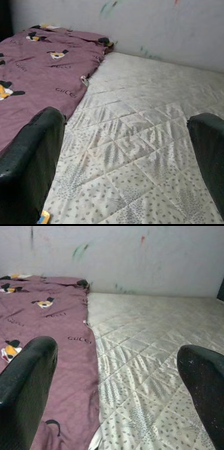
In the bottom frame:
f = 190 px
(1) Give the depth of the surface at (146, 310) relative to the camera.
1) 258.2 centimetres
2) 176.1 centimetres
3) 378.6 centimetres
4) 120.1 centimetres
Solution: 4
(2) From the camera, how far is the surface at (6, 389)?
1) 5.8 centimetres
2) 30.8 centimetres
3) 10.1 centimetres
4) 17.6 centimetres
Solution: 1
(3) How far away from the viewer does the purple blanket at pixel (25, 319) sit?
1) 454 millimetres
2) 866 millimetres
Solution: 2
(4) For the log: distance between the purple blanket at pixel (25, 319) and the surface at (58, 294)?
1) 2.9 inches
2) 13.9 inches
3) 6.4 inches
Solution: 2
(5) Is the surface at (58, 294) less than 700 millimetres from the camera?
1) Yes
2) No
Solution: 2
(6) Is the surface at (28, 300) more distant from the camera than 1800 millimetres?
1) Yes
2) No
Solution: 2
